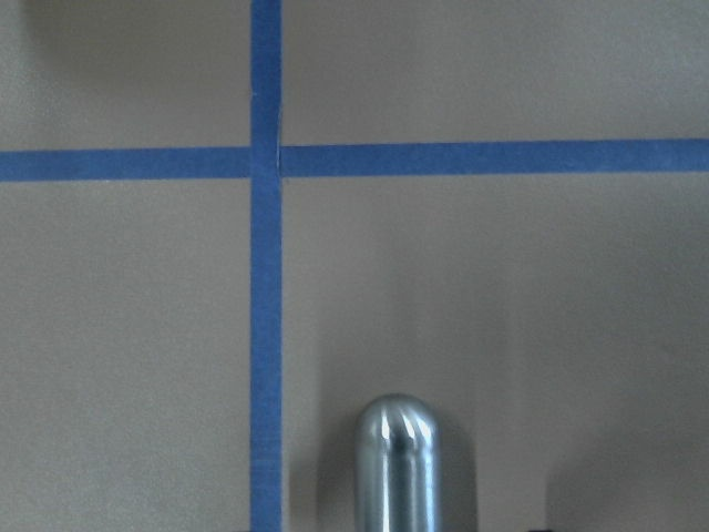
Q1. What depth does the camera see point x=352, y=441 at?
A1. ~15.7 cm

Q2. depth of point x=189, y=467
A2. ~16.0 cm

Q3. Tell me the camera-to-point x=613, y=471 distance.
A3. ~15.2 cm

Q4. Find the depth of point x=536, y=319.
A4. ~15.4 cm

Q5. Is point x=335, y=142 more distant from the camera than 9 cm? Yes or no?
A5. yes

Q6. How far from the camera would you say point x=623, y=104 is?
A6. ~15.3 cm

